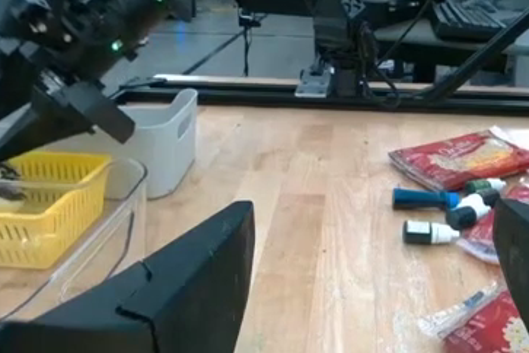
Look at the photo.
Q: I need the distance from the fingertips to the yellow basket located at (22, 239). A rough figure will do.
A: 0.36 metres.
